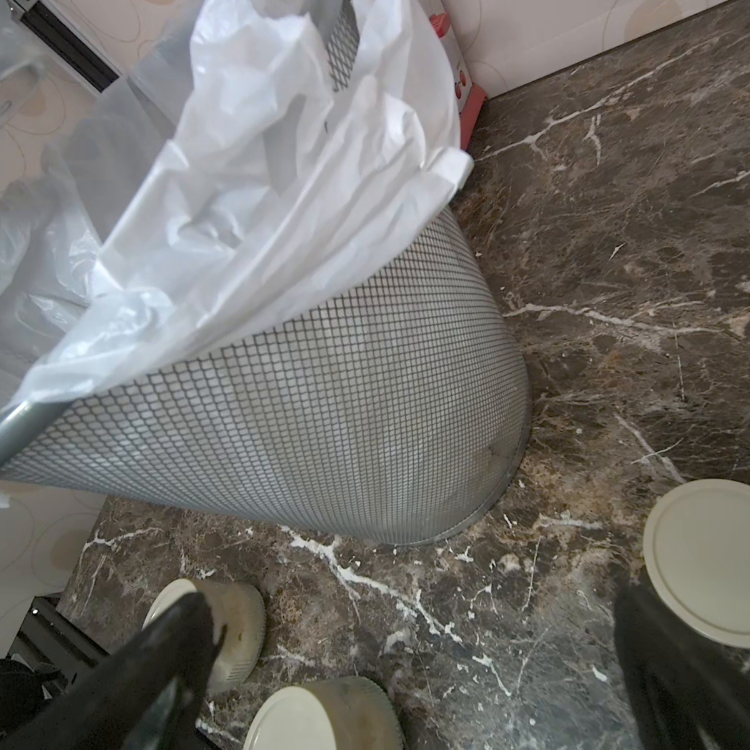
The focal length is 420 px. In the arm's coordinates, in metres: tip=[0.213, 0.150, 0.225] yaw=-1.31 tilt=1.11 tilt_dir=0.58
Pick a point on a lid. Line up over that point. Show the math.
Lid: pixel (734, 564)
Where the gripper would land: (605, 638)
Error right in the picture ~ 0.076 m
Error up in the picture ~ 0.032 m
Picture right, in the arm's axes = (cos(yaw), sin(yaw)) = (cos(-1.31), sin(-1.31)) = (0.258, -0.966)
Picture up, in the arm's axes = (-sin(yaw), cos(yaw)) = (0.966, 0.258)
Move = error right * picture right + error up * picture up = 0.076 * (0.258, -0.966) + 0.032 * (0.966, 0.258) = (0.051, -0.065) m
New position = tip + move = (0.213, 0.150) + (0.051, -0.065) = (0.264, 0.085) m
Length of the move = sqrt(0.051**2 + (-0.065)**2) = 0.083 m
Lined up to begin with (within 0.02 m)? 0.083 >= 0.02, so no
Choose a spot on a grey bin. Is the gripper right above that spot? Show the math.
Grey bin: pixel (350, 425)
Where the gripper would land: (605, 638)
Error right in the picture ~ -0.064 m
Error up in the picture ~ 0.076 m
Picture right, in the arm's axes = (cos(yaw), sin(yaw)) = (cos(-1.31), sin(-1.31)) = (0.258, -0.966)
Picture up, in the arm's axes = (-sin(yaw), cos(yaw)) = (0.966, 0.258)
Move = error right * picture right + error up * picture up = -0.064 * (0.258, -0.966) + 0.076 * (0.966, 0.258) = (0.057, 0.081) m
New position = tip + move = (0.213, 0.150) + (0.057, 0.081) = (0.270, 0.231) m
Length of the move = sqrt(0.057**2 + 0.081**2) = 0.099 m
Lined up (within 0.02 m)? 0.099 >= 0.02, so no
